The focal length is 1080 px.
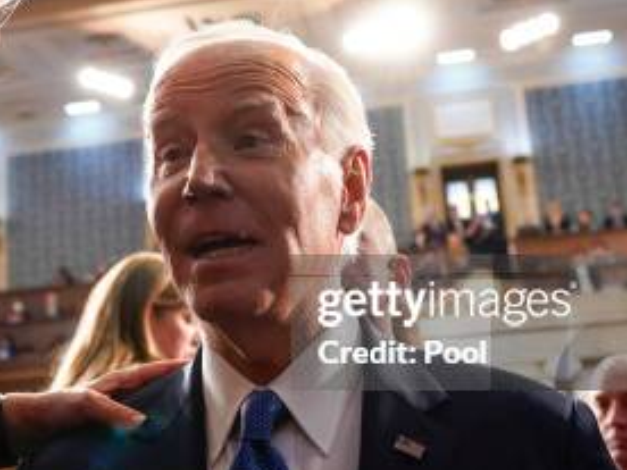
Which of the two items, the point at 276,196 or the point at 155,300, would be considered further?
the point at 155,300

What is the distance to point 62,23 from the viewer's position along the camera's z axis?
1018 centimetres

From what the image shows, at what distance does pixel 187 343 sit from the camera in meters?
2.64

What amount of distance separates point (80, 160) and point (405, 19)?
6228 millimetres

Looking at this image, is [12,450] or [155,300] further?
[155,300]

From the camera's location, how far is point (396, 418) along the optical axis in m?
1.34

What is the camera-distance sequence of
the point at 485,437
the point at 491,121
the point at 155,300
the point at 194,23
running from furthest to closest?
the point at 491,121 > the point at 194,23 > the point at 155,300 > the point at 485,437

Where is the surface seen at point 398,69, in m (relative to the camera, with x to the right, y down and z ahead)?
(1.04, -2.06, 13.54)

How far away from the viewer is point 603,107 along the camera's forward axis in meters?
14.6

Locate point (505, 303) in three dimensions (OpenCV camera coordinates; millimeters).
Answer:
(170, 60, 1008)

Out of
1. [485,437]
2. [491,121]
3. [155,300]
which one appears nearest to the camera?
[485,437]

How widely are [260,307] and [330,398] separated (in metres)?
0.15

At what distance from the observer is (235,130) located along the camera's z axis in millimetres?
1436

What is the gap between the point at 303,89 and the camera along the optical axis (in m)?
1.51

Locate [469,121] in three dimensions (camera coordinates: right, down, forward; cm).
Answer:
(201, -149, 1445)

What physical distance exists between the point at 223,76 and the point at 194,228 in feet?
0.72

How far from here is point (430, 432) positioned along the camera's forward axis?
133 cm

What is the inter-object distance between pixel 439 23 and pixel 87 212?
6239 mm

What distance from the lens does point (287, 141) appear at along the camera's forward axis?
1450 millimetres

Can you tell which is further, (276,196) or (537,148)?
(537,148)

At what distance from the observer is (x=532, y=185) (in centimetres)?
1458

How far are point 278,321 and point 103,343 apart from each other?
1.25 metres

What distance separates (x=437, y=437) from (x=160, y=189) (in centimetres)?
47
